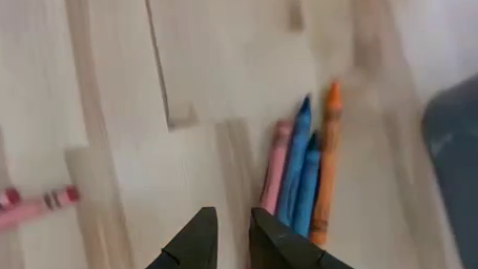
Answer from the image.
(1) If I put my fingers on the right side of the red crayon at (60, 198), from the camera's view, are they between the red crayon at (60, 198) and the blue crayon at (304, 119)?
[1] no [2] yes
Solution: [2] yes
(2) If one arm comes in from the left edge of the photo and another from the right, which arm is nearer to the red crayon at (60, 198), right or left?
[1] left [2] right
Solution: [1] left
